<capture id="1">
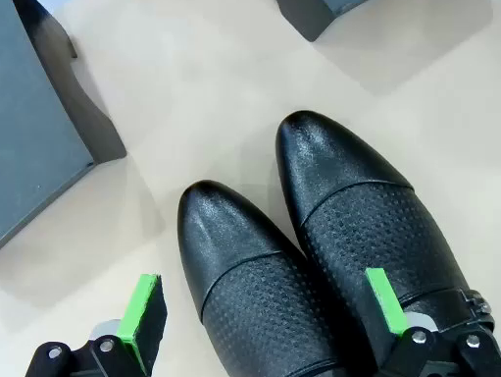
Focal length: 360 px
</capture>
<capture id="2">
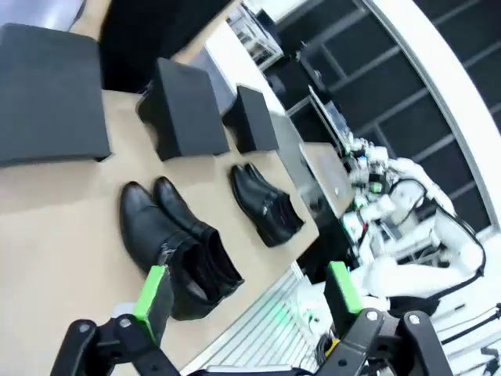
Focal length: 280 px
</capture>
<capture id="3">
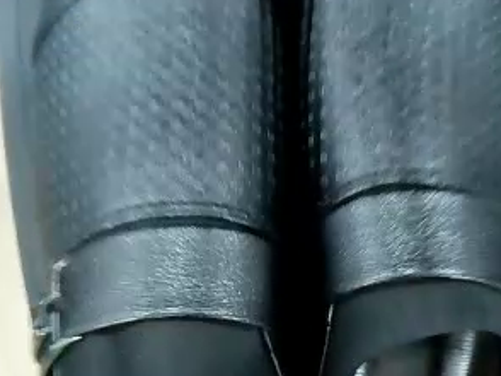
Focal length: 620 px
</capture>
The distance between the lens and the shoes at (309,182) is 0.160 m.
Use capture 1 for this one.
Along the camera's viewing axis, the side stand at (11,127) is 0.204 m out.
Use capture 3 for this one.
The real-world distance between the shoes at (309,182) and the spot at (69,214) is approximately 0.062 m.
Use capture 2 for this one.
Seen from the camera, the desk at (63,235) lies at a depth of 0.368 m.
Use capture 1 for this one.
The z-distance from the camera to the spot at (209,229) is 0.216 m.
